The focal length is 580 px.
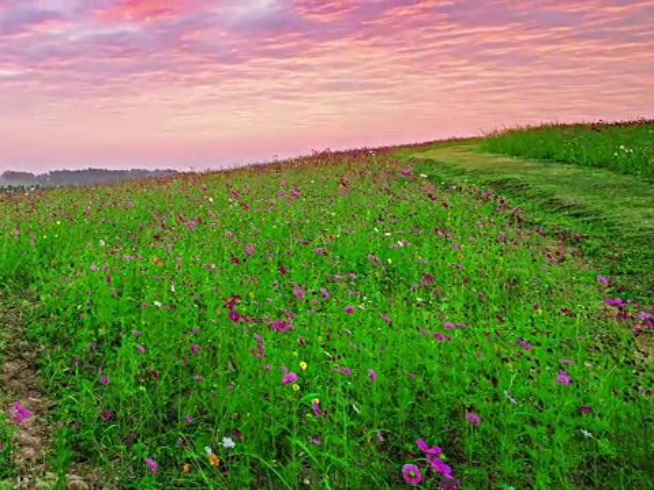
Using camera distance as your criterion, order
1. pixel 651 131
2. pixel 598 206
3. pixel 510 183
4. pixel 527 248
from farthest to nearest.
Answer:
1. pixel 651 131
2. pixel 510 183
3. pixel 598 206
4. pixel 527 248

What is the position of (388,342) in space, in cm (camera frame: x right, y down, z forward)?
(51, 81, 483)

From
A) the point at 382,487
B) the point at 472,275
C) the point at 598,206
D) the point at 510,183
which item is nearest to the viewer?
the point at 382,487

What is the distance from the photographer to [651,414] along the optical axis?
386 cm

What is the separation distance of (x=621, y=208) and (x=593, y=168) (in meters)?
5.36

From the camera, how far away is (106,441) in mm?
4092

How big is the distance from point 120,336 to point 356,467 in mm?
2743

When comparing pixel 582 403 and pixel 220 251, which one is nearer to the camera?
pixel 582 403

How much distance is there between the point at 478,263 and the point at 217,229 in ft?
12.3

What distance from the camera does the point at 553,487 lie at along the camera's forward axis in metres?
3.37

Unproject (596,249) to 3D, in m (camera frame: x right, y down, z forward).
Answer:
(3.81, 0.07, 8.19)

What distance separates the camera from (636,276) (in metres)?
7.08

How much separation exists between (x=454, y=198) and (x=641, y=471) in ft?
27.0

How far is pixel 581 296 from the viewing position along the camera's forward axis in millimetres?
6383

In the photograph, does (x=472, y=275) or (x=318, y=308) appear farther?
(x=472, y=275)

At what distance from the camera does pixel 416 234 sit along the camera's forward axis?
8.36 m

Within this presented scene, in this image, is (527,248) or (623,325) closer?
(623,325)

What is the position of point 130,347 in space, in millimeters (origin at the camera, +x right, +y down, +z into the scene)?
(-1555, 813, 4651)

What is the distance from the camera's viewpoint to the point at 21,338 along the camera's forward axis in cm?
548

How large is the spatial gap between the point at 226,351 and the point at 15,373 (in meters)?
1.79

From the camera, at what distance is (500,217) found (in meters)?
9.95

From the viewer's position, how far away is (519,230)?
918 centimetres

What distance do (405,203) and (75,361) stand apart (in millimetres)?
6647
